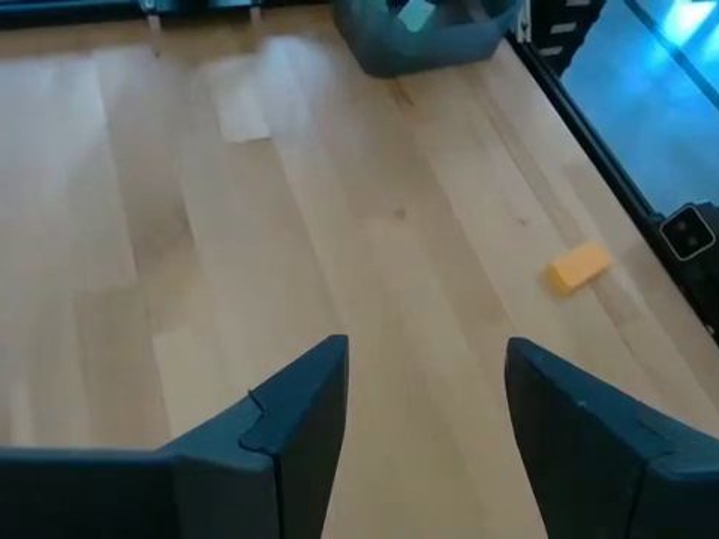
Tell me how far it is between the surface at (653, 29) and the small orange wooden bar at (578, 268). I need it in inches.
It's about 88.4 inches.
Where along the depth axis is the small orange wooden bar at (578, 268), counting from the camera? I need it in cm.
44.0 centimetres or so.
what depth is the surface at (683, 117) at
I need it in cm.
Roughly 181.7 centimetres.
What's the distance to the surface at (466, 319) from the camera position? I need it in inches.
The surface at (466, 319) sits about 16.4 inches away.
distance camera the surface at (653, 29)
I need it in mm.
2078 millimetres from the camera.
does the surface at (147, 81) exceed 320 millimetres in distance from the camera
Yes
